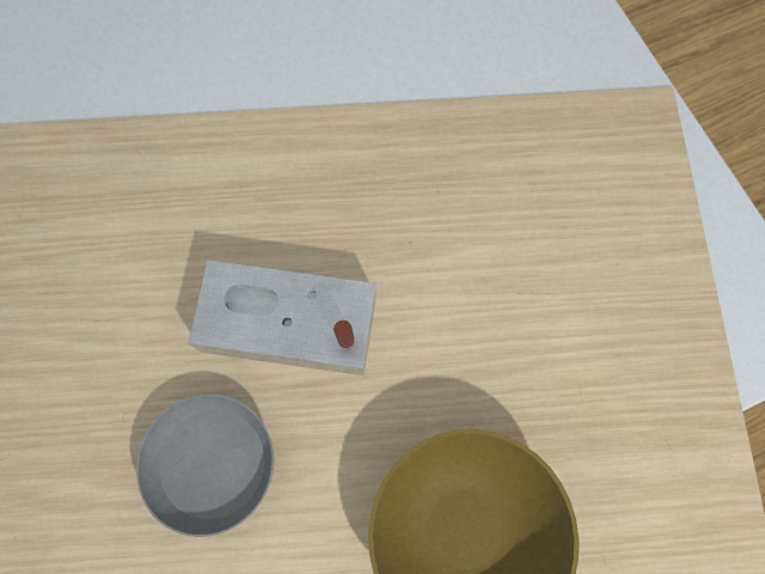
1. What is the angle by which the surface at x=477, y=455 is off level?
Approx. 51 degrees
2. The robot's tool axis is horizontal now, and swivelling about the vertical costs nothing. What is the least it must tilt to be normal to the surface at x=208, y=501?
Approx. 90 degrees
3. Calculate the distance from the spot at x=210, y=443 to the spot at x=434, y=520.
Approx. 6.4 inches
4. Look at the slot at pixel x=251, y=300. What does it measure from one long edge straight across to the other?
Approx. 0.8 inches
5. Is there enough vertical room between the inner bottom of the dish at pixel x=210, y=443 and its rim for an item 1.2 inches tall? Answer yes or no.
No
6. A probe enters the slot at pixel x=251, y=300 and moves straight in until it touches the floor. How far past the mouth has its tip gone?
Approx. 0.4 inches
